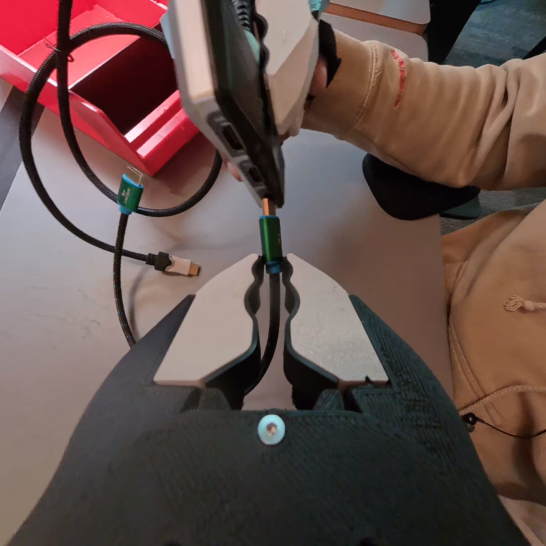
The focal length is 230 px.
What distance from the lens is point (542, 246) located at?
0.235 meters

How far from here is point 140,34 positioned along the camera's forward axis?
18.2 centimetres

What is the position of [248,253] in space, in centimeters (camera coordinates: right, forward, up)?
(-3.1, 29.1, 2.5)

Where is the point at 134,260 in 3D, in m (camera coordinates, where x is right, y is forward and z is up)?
(-0.165, 0.272, 0.015)

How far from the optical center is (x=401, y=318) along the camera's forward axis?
0.959 ft

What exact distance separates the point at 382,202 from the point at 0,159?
1.621 ft

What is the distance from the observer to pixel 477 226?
34.6 centimetres

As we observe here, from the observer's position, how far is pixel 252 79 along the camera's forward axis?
90mm

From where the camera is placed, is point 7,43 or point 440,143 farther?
point 7,43

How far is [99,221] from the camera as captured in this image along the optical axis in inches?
10.97

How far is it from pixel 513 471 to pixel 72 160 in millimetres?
649

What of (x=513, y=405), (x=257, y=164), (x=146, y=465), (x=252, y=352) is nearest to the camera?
(x=146, y=465)

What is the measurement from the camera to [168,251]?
11.02 inches

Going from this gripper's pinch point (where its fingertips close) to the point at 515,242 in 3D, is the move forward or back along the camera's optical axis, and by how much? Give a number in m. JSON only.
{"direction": "forward", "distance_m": 0.112}

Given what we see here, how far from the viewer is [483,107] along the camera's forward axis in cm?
25.2

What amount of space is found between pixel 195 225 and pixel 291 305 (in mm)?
230

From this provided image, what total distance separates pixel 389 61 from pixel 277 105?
0.210 m

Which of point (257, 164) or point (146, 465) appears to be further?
point (257, 164)

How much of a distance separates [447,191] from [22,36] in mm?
627

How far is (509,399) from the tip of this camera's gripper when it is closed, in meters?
0.313

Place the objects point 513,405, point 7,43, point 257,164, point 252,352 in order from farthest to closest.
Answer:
point 7,43 → point 513,405 → point 257,164 → point 252,352

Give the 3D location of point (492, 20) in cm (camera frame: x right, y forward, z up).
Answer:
(160.9, 167.6, 184.8)

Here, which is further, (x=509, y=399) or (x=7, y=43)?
(x=7, y=43)

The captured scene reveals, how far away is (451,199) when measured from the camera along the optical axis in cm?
32.8

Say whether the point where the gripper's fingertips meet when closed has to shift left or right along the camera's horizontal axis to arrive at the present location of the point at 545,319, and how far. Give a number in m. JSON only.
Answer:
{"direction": "right", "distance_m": 0.279}

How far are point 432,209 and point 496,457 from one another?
311 mm

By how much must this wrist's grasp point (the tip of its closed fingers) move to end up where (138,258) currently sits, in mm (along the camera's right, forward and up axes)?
(-152, 116, 7)
